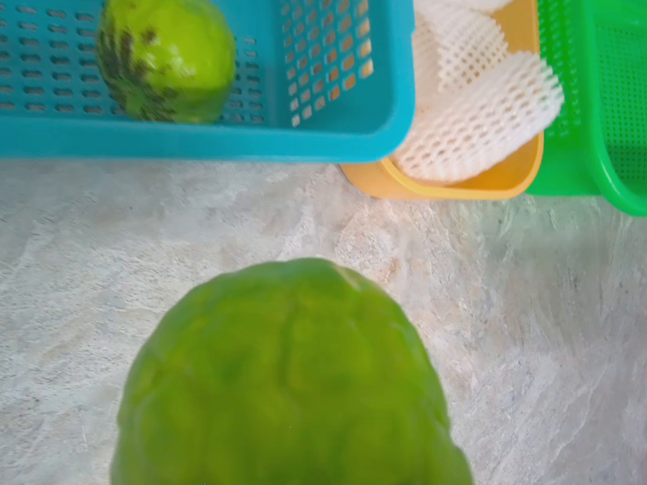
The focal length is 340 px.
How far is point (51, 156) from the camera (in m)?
0.116
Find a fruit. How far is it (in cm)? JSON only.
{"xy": [164, 48], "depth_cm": 16.2}
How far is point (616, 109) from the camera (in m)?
0.399
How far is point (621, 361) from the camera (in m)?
0.399
